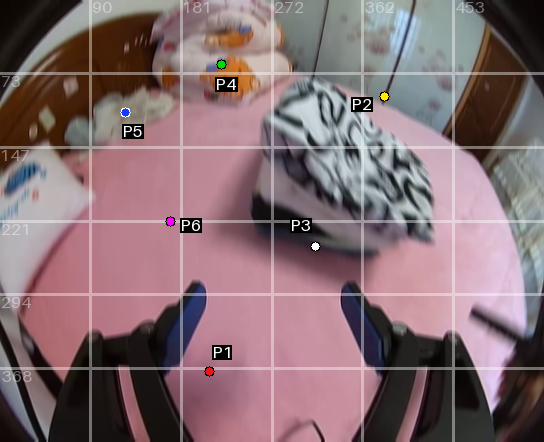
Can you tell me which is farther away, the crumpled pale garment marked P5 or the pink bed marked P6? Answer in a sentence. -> The crumpled pale garment, it's more distant.
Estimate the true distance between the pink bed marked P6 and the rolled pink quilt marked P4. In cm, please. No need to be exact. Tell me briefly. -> Around 67 centimetres.
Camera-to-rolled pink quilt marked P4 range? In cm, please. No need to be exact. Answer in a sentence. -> I'd say 61 centimetres.
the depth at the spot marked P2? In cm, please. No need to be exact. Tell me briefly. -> Somewhere near 158 centimetres.
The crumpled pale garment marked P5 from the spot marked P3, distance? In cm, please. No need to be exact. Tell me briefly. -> Just about 76 centimetres.
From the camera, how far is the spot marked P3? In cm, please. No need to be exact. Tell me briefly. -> 36 centimetres.
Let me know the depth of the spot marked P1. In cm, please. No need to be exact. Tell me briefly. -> 23 centimetres or so.
